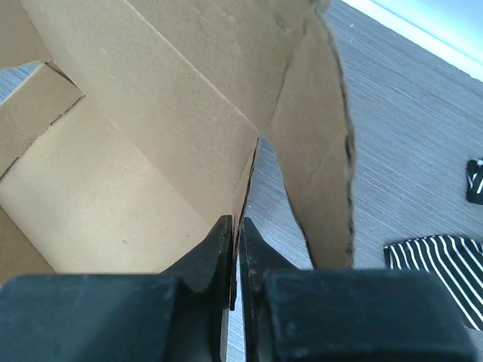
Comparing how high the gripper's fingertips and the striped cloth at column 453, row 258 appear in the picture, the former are higher.
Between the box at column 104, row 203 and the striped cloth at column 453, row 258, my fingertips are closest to the box.
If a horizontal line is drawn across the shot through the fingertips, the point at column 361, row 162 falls above it.
